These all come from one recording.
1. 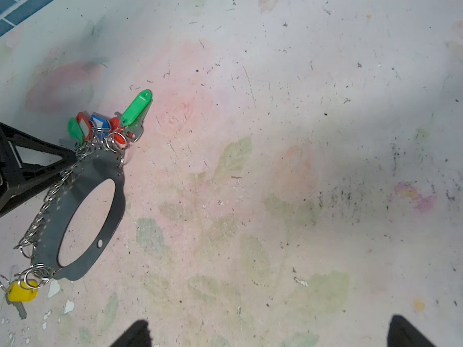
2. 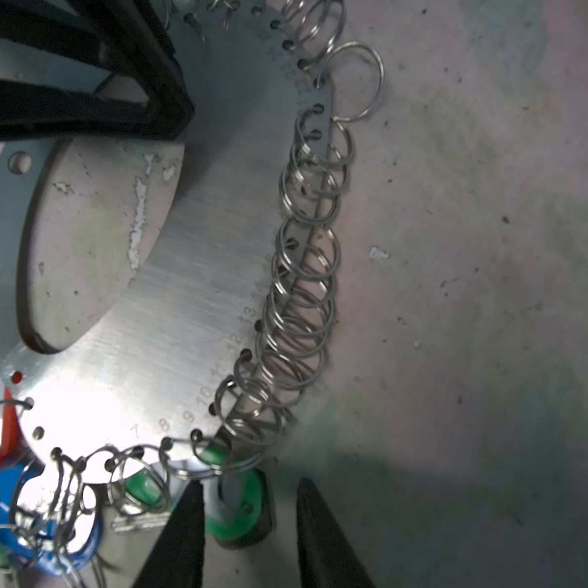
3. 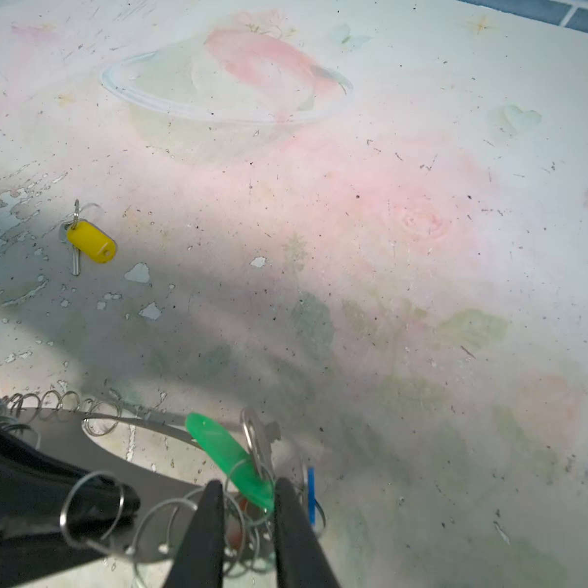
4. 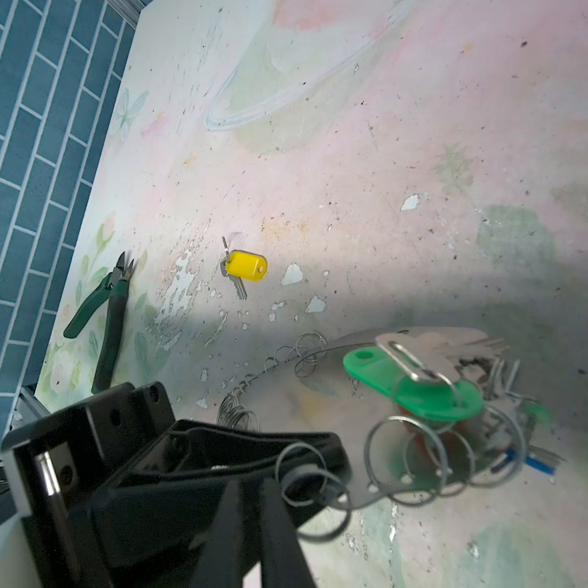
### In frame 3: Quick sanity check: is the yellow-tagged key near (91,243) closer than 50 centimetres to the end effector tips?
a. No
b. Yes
b

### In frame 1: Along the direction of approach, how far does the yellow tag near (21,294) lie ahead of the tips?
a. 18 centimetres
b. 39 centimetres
a

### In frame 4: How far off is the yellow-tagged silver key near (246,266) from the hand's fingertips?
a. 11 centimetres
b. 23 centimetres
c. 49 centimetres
b

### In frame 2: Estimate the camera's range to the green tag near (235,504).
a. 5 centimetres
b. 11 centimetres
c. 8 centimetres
b

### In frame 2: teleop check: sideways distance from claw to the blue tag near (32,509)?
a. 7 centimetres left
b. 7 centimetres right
a

